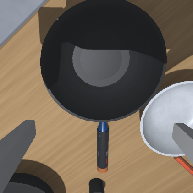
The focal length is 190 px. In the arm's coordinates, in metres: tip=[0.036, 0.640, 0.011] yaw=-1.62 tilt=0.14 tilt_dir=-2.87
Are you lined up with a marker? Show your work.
Marker: pixel (102, 147)
Where the gripper would land: (96, 81)
Gap right in the picture ≈ 0.012 m
Gap up in the picture ≈ -0.093 m
Picture right, in the arm's axes = (cos(yaw), sin(yaw)) = (cos(-1.62), sin(-1.62)) = (-0.049, -0.999)
Picture up, in the arm's axes = (-sin(yaw), cos(yaw)) = (0.999, -0.049)
Move = gap right × picture right + gap up × picture up = 0.012 × (-0.049, -0.999) + (-0.093) × (0.999, -0.049) = (-0.093, -0.007) m
Goal = tip + move = (0.036, 0.640) + (-0.093, -0.007) = (-0.057, 0.633) m
Length of the move = √((-0.093)² + (-0.007)²) = 0.093 m
Lined up (within 0.02 m)? 0.093 ≥ 0.02, so no
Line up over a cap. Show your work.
Cap: pixel (96, 190)
Where the gripper would land: (96, 81)
Gap right in the picture ≈ 0.004 m
Gap up in the picture ≈ -0.165 m
Picture right, in the arm's axes = (cos(yaw), sin(yaw)) = (cos(-1.62), sin(-1.62)) = (-0.049, -0.999)
Picture up, in the arm's axes = (-sin(yaw), cos(yaw)) = (0.999, -0.049)
Move = gap right × picture right + gap up × picture up = 0.004 × (-0.049, -0.999) + (-0.165) × (0.999, -0.049) = (-0.165, 0.004) m
Goal = tip + move = (0.036, 0.640) + (-0.165, 0.004) = (-0.129, 0.644) m
Length of the move = √((-0.165)² + 0.004²) = 0.165 m
Lined up already (within 0.02 m)? 0.165 ≥ 0.02, so no
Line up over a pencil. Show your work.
Pencil: pixel (190, 170)
Where the gripper would land: (96, 81)
Gap right in the picture ≈ 0.152 m
Gap up in the picture ≈ -0.144 m
Picture right, in the arm's axes = (cos(yaw), sin(yaw)) = (cos(-1.62), sin(-1.62)) = (-0.049, -0.999)
Picture up, in the arm's axes = (-sin(yaw), cos(yaw)) = (0.999, -0.049)
Move = gap right × picture right + gap up × picture up = 0.152 × (-0.049, -0.999) + (-0.144) × (0.999, -0.049) = (-0.151, -0.145) m
Goal = tip + move = (0.036, 0.640) + (-0.151, -0.145) = (-0.115, 0.495) m
Length of the move = √((-0.151)² + (-0.145)²) = 0.209 m
Lined up already (within 0.02 m)? 0.209 ≥ 0.02, so no
